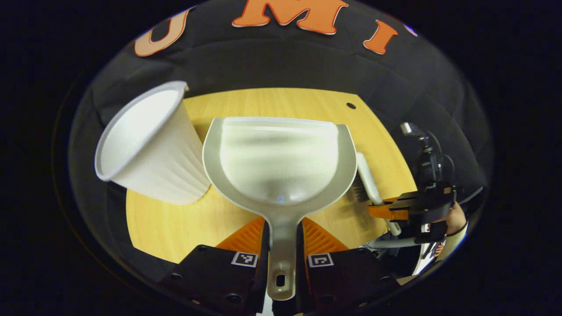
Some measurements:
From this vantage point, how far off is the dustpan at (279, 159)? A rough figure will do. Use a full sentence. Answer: Judging by eye, the dustpan at (279, 159) is 17 cm from the camera.
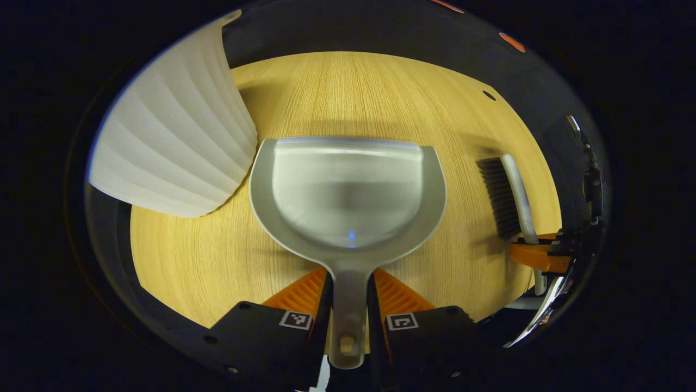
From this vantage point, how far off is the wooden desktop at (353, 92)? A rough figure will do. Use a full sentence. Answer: Judging by eye, the wooden desktop at (353, 92) is 27 cm from the camera.
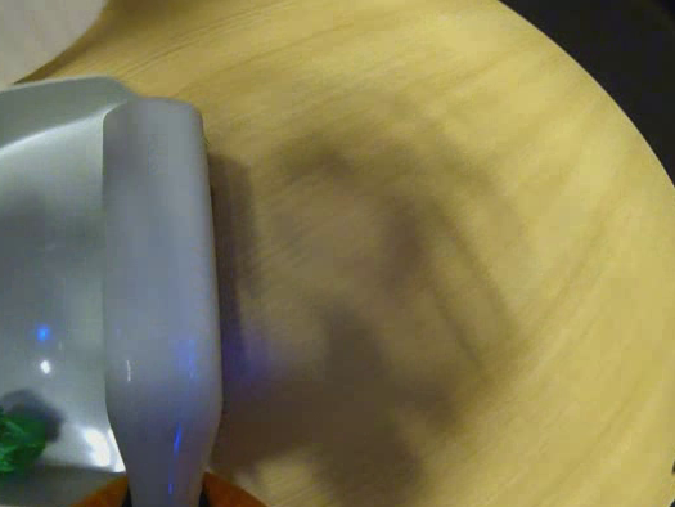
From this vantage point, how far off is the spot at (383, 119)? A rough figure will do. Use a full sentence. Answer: Judging by eye, the spot at (383, 119) is 22 cm from the camera.
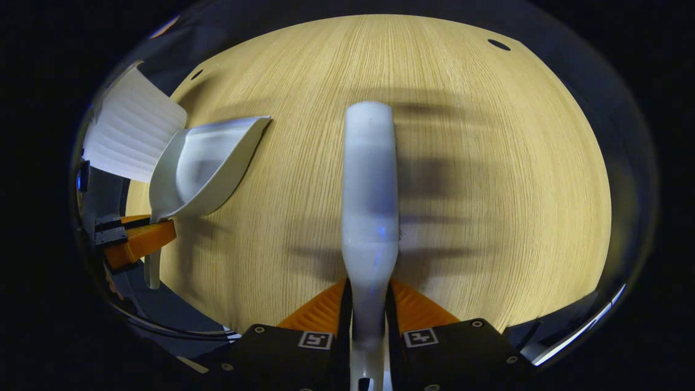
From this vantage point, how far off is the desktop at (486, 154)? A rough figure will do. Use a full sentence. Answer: Judging by eye, the desktop at (486, 154) is 15 cm from the camera.
